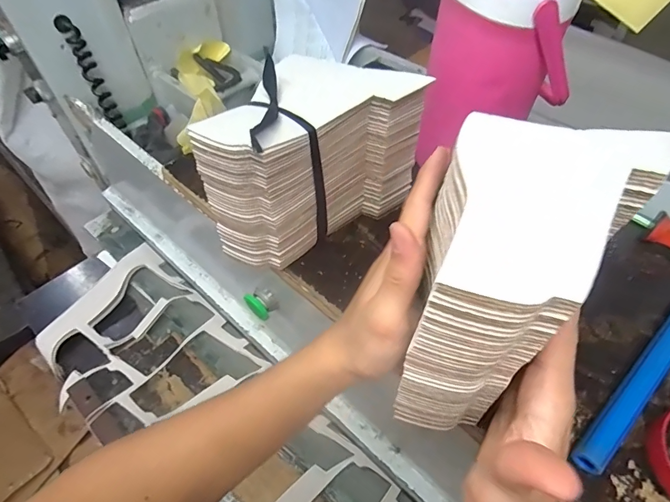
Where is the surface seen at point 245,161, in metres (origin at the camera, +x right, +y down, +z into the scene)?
(-0.066, -0.066, 0.299)

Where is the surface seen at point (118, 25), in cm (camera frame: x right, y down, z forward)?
(-34.5, -36.0, 64.6)

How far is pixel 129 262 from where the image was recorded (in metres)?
0.807

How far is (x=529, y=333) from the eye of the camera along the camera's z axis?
190 millimetres

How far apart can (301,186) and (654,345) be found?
32.0cm

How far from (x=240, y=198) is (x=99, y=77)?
0.513 metres

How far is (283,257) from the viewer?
383 millimetres

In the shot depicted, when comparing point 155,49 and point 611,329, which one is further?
point 155,49

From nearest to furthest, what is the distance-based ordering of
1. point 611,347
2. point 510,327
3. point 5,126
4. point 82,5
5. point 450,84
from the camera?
point 510,327
point 611,347
point 450,84
point 82,5
point 5,126

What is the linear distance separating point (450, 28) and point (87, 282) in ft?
2.593

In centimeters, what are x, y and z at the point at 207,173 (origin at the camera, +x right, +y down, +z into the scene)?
(-10.2, -6.2, 32.3)

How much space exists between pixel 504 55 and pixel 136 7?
1.952ft

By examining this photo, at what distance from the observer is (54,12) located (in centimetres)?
58.4

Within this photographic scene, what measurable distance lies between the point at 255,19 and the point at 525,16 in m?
0.604

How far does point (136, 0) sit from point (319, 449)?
0.757 m

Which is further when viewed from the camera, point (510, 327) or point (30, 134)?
point (30, 134)

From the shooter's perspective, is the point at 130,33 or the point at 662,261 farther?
the point at 130,33

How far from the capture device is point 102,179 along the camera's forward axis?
0.786 meters

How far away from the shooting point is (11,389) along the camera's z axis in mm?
1790

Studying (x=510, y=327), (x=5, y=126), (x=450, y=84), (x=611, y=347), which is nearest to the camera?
(x=510, y=327)

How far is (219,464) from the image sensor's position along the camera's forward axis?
280mm

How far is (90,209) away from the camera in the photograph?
126.2 cm

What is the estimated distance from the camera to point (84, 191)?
1217 mm
